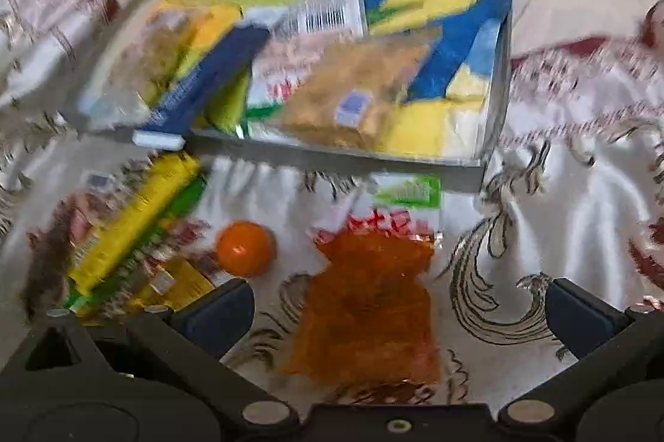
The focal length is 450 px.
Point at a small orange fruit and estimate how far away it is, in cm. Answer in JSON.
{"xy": [244, 246], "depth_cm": 24.2}
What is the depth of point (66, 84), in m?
0.335
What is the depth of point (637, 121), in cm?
28.1
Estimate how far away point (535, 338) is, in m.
0.197
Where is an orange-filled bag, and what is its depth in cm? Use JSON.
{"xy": [365, 322], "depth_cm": 20.4}
